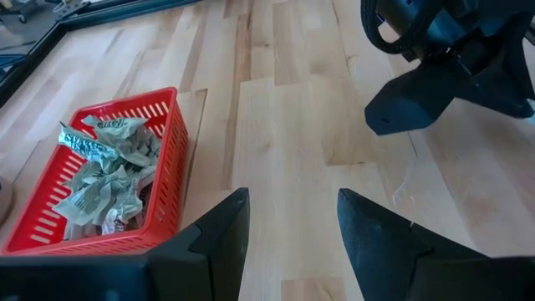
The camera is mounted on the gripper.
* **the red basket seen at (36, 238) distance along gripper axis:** 7 cm
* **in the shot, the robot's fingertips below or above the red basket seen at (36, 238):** above
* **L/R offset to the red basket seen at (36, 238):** 19 cm left
